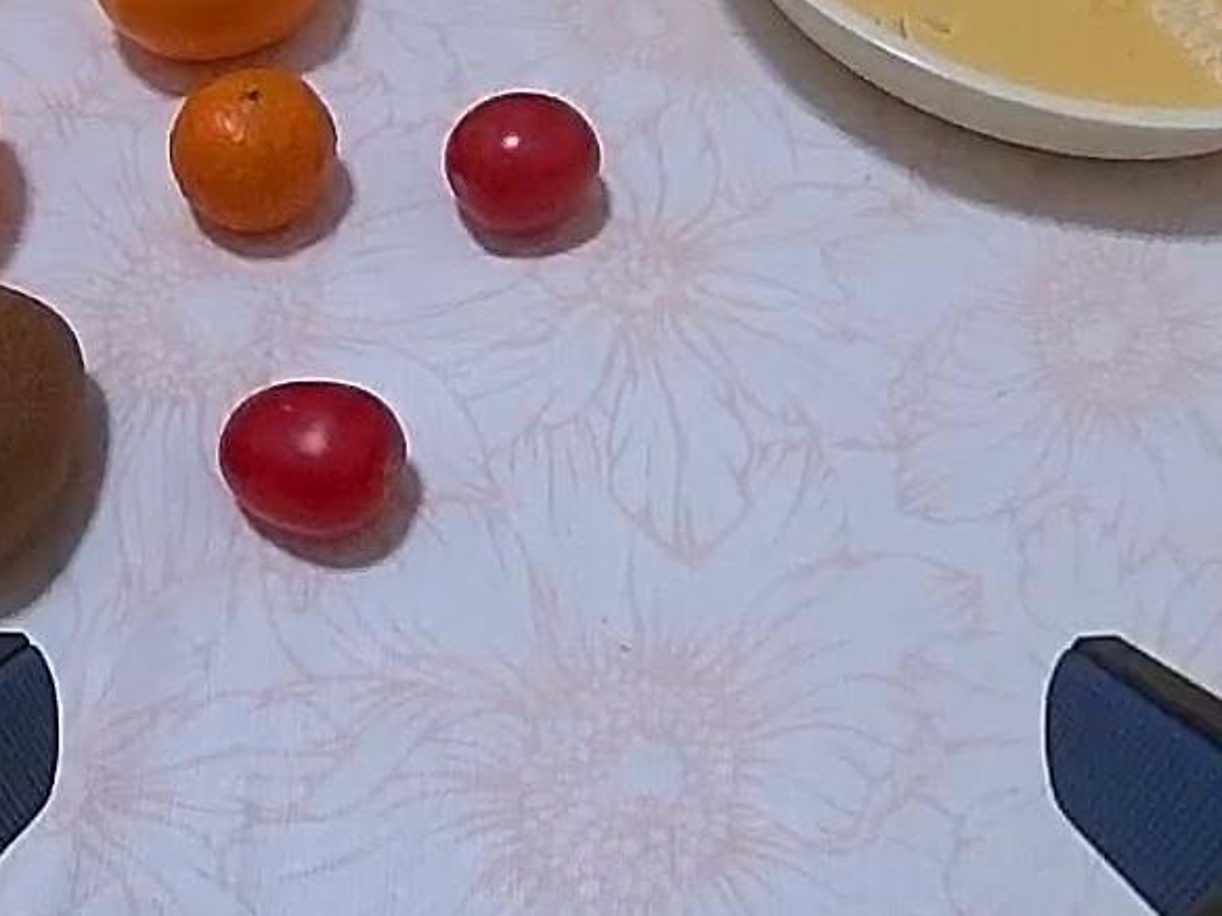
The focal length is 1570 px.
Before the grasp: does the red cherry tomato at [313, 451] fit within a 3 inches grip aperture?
Yes

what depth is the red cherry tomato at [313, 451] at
I'd estimate 11.2 inches.

